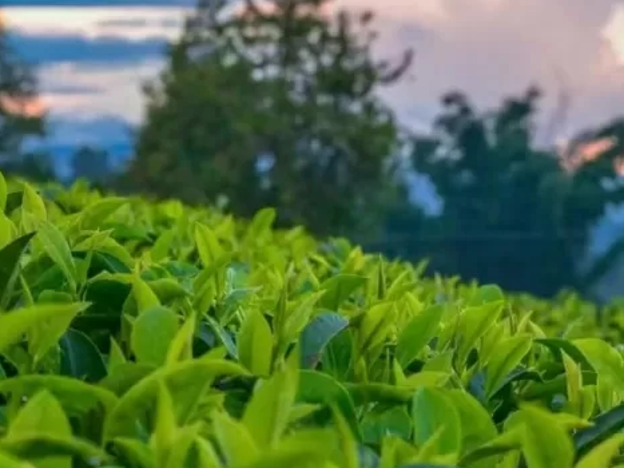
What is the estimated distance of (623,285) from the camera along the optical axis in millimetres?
31588

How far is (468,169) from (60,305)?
33226mm

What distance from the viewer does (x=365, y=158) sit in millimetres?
27840

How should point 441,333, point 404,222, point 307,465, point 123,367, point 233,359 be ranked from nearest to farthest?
1. point 307,465
2. point 123,367
3. point 233,359
4. point 441,333
5. point 404,222

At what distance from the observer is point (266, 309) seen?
5.56 ft

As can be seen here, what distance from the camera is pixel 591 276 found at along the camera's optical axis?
2988 cm

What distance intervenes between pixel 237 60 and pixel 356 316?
27088mm

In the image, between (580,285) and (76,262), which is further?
(580,285)

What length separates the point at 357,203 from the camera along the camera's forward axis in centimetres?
2836

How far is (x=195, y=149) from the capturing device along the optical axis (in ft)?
88.9

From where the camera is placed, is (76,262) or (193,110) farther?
(193,110)

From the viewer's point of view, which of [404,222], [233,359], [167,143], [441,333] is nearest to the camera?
[233,359]

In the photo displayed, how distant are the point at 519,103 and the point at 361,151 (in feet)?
24.9

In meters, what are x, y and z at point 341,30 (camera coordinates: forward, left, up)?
(28.29, -0.63, 4.32)

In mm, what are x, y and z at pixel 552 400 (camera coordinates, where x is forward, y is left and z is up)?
(1561, -282, -195)

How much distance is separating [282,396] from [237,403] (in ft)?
0.97

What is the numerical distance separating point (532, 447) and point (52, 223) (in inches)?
37.6

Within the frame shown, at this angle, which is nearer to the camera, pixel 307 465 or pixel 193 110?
pixel 307 465

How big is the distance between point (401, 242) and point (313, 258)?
21932 mm

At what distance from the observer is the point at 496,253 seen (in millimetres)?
25895

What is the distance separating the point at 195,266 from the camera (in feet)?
6.83

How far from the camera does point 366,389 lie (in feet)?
4.40

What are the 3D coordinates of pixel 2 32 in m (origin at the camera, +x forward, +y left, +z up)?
(37.41, 8.61, 5.59)
